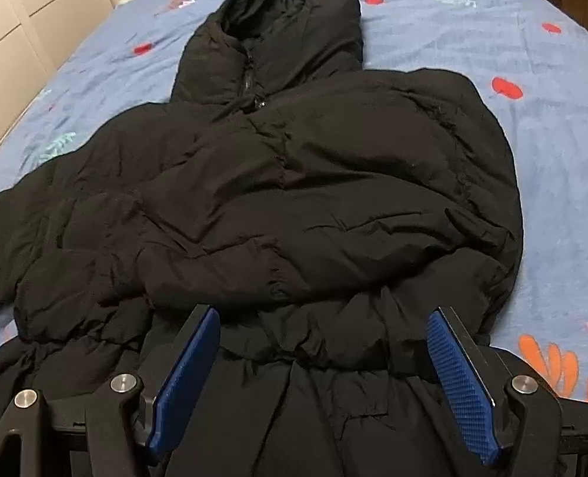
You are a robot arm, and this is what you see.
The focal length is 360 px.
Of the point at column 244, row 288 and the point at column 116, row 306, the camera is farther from the point at column 116, row 306.
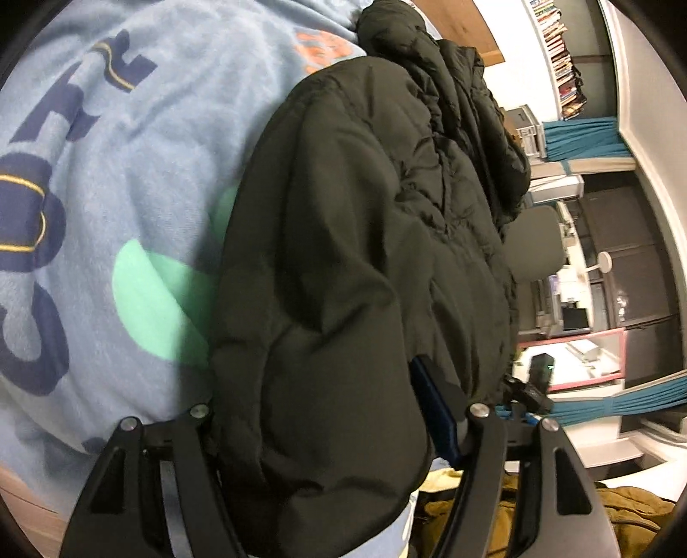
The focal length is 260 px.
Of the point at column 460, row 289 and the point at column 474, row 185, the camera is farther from the point at column 474, row 185.
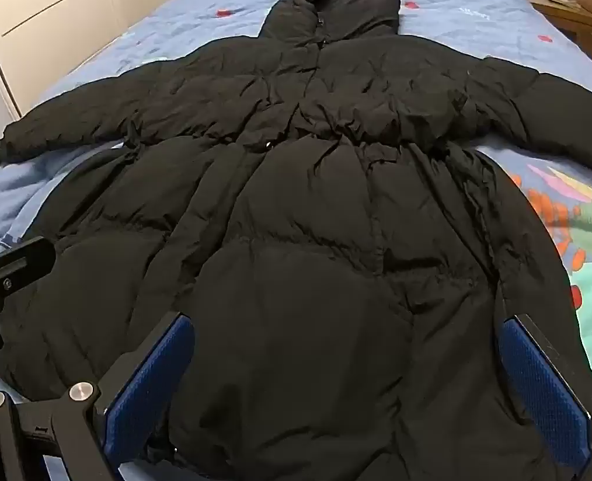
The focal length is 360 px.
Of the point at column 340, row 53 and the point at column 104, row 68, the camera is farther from the point at column 104, row 68.
